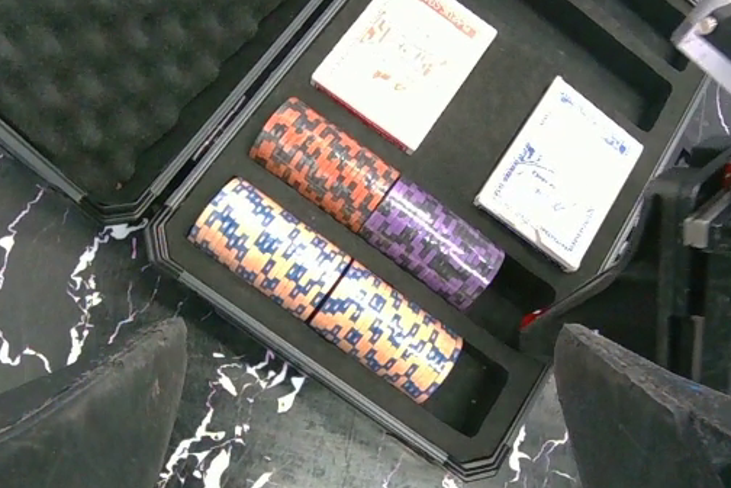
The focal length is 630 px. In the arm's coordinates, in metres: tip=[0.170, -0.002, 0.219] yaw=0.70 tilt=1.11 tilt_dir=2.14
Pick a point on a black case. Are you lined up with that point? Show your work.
Black case: at (579, 2)
Where the gripper would land if it went straight down: (290, 368)
Offset right in the image ≈ 0.165 m
Offset up in the image ≈ 0.217 m
Image right, in the arm's axes = (cos(yaw), sin(yaw)) = (cos(0.70), sin(0.70)) = (0.765, 0.644)
Image up, in the arm's axes = (-sin(yaw), cos(yaw)) = (-0.644, 0.765)
Move = offset right × image right + offset up × image up = 0.165 × (0.765, 0.644) + 0.217 × (-0.644, 0.765) = (-0.014, 0.272) m
Target = tip + move = (0.170, -0.002) + (-0.014, 0.272) = (0.156, 0.270) m
Length of the move = √((-0.014)² + 0.272²) = 0.272 m
Lined up (within 0.02 m)? 0.272 ≥ 0.02, so no
